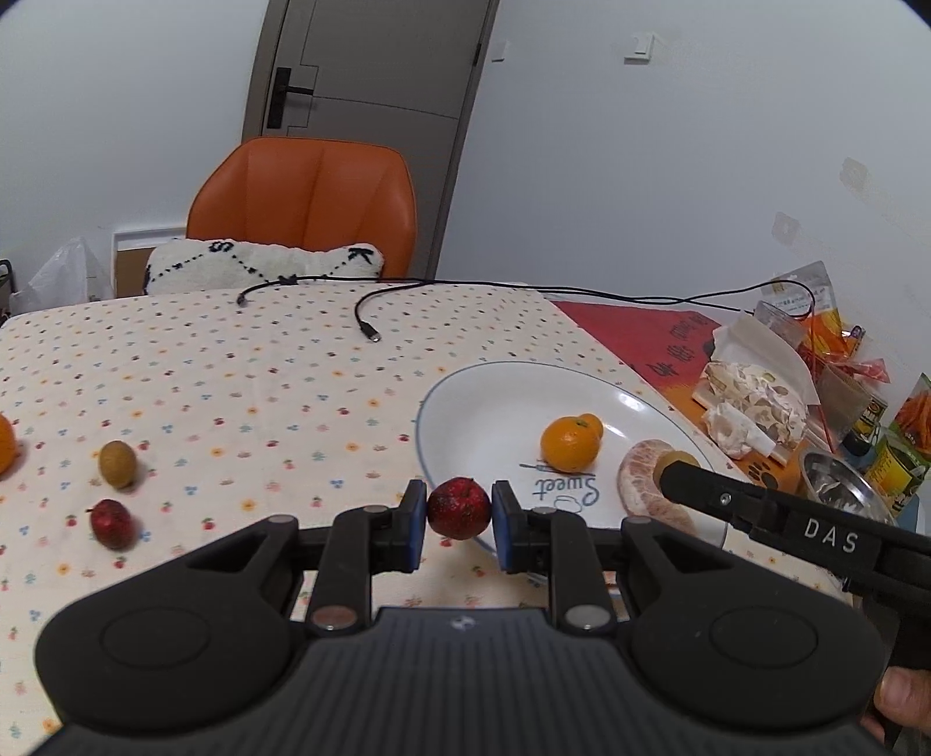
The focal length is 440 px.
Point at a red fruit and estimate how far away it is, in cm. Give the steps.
Location: (457, 505)
Edge pixels: (443, 484), (474, 537)
Span in the image = √((474 − 443)² + (537 − 484)²) = 61 px
Actual span ≈ 2.1 cm
Distance = focal length × actual span / span in the image = 440 × 2.1 / 61 = 15.1 cm
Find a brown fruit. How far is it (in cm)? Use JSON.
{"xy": [117, 457], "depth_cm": 18.3}
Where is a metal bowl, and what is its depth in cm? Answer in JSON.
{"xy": [829, 481], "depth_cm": 29.7}
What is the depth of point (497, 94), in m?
1.361
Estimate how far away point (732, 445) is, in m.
0.350
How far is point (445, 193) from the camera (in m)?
1.704
